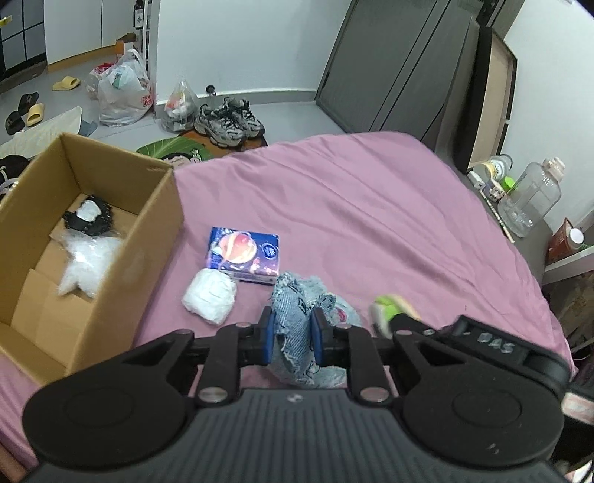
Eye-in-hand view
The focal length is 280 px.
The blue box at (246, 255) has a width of 6.9 centimetres.
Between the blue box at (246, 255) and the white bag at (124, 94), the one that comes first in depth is the blue box.
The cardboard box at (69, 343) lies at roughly 18.0 centimetres from the camera.
